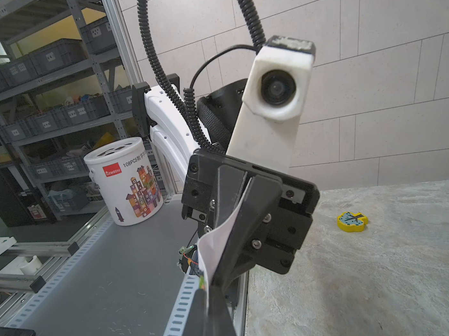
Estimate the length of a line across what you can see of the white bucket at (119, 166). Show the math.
Actual size ≈ 16.4 cm
Opposite edges: (100, 191), (152, 172)
Size in pixels = √((152 − 100)² + (191 − 172)²) = 55 px
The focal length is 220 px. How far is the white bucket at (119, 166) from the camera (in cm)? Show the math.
Depth = focal length × actual size / size in pixels = 220 × 16.4 / 55 = 65.6 cm
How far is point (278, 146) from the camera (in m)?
0.150
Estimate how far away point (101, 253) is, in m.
0.614
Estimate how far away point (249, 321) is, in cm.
35.6
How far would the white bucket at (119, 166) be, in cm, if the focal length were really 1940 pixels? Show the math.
Depth = focal length × actual size / size in pixels = 1940 × 16.4 / 55 = 578.5 cm
